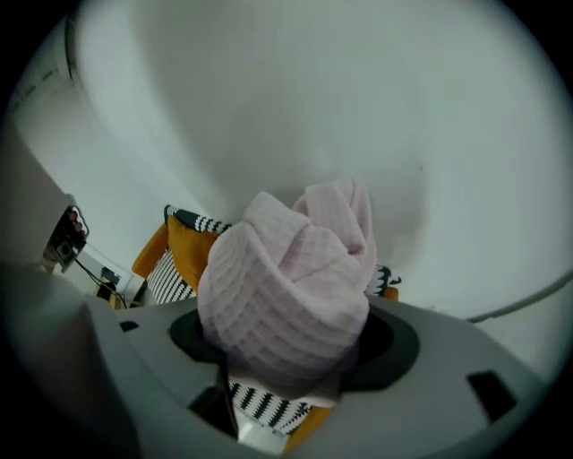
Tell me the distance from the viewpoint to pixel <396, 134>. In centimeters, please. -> 9.0 centimeters
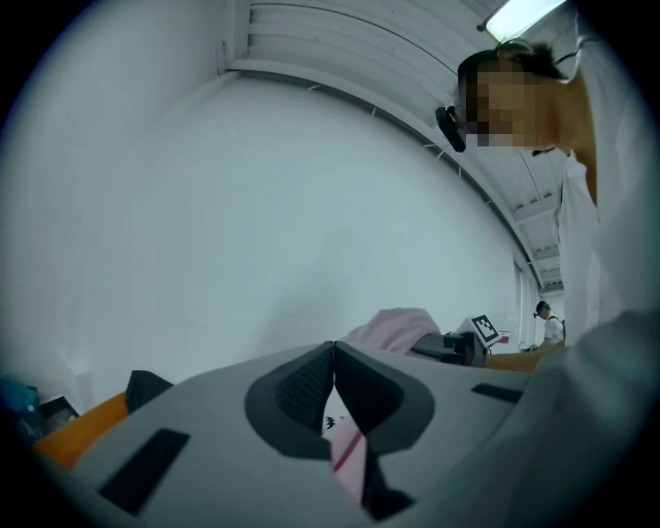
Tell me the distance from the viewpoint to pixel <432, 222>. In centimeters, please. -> 94.4 centimeters
